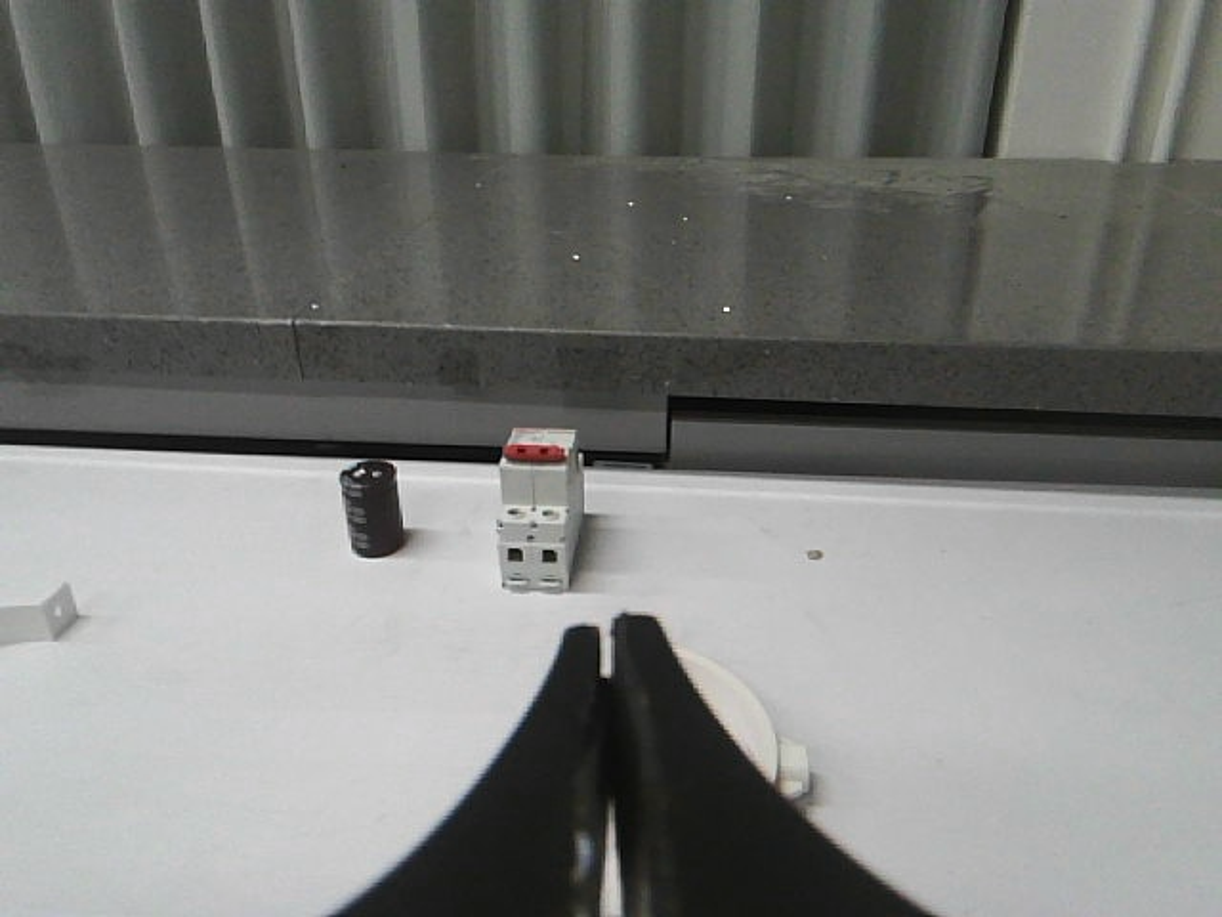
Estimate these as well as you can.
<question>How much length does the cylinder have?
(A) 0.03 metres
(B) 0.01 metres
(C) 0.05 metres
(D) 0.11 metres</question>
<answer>(C)</answer>
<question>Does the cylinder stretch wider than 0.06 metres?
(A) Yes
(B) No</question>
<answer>(B)</answer>
